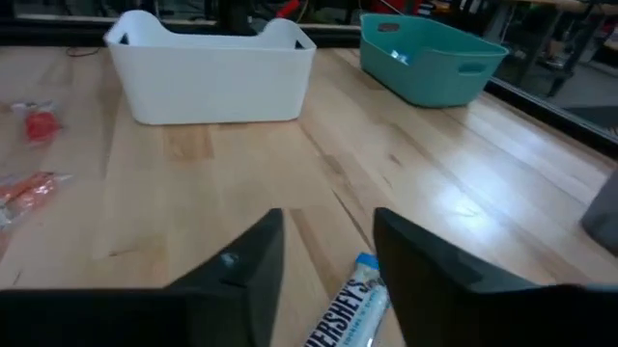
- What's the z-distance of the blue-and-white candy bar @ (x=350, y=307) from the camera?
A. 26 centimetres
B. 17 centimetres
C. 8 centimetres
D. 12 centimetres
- B
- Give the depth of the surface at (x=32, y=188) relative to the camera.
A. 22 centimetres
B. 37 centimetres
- A
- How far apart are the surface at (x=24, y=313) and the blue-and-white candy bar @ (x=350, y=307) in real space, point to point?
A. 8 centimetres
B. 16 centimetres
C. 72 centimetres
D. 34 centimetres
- B
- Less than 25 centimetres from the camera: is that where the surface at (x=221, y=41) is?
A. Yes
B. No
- B
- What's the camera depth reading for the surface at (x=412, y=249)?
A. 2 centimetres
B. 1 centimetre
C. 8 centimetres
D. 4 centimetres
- C
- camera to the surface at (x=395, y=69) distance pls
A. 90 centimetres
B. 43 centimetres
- B
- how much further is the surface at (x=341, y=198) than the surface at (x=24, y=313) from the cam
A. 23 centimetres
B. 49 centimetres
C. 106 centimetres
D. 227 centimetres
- A
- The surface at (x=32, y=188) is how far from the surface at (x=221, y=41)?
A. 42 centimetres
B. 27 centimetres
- B
